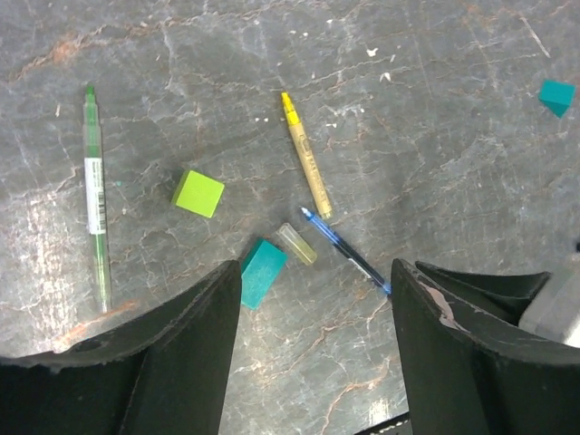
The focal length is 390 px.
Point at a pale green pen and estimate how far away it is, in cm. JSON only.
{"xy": [93, 138], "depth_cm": 24.9}
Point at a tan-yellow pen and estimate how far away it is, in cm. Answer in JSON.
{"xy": [293, 121], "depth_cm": 30.7}
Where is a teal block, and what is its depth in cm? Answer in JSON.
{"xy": [557, 92], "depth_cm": 44.8}
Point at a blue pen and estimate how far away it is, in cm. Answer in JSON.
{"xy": [317, 222], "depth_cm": 32.4}
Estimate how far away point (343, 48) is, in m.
0.33
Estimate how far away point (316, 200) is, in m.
0.32
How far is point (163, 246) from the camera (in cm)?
27.5
